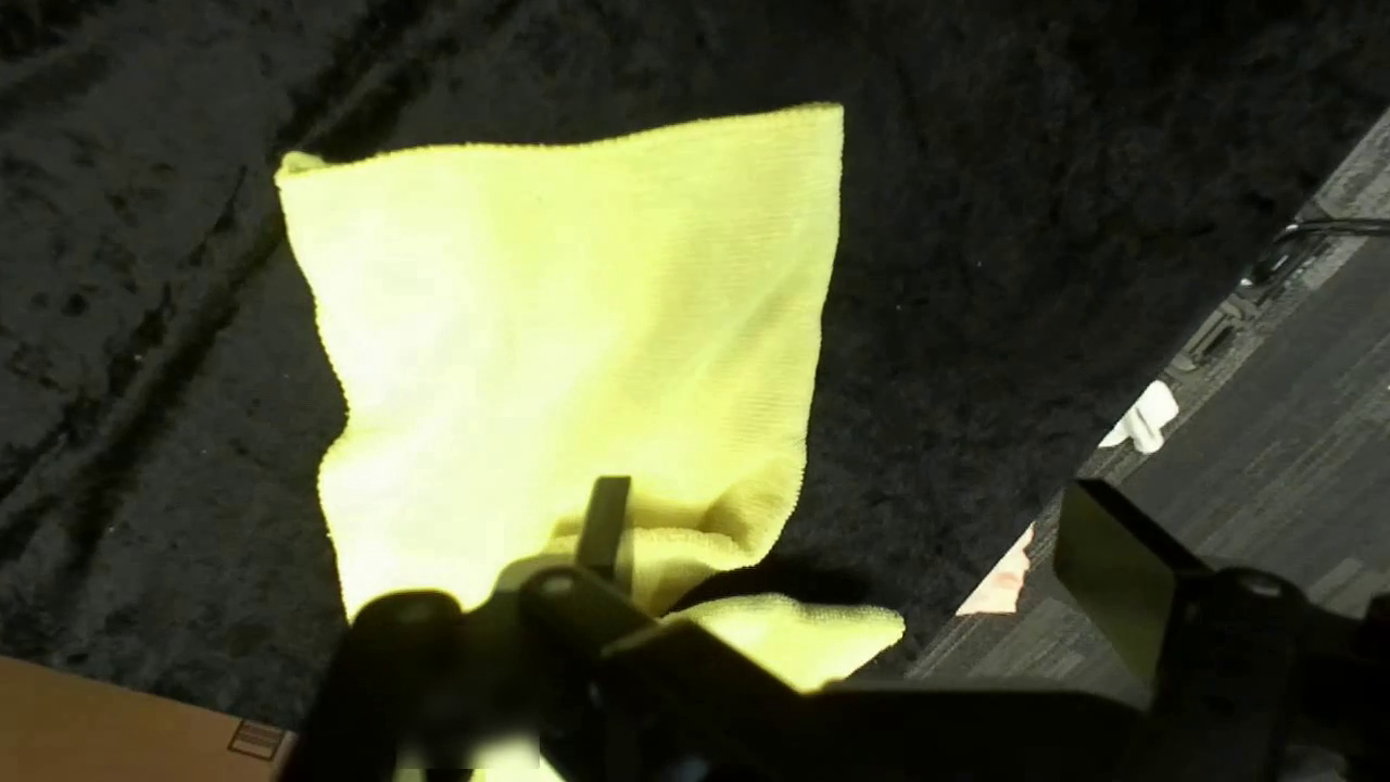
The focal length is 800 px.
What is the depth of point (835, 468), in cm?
25.9
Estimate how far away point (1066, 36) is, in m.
0.201
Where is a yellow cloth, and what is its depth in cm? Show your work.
Location: (566, 327)
Edges: (344, 396), (817, 351)
Size in the image = sqrt((817 - 344)^2 + (396 - 351)^2) = 475 px
Actual size ≈ 13.9 cm
Depth = focal length * actual size / size in the image = 800 * 13.9 / 475 = 23.4 cm
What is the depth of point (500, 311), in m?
0.215
